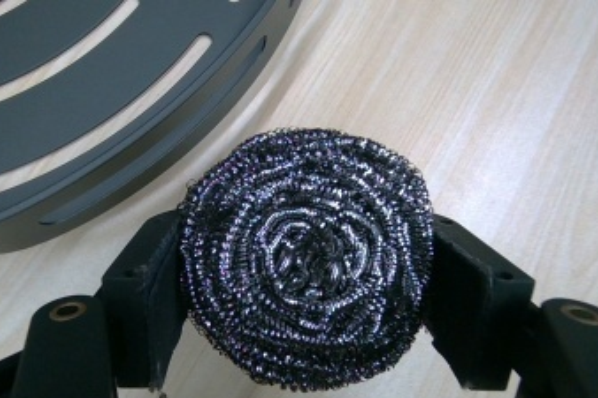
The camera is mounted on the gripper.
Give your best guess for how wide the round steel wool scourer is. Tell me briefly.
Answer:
Roughly 0.054 m.
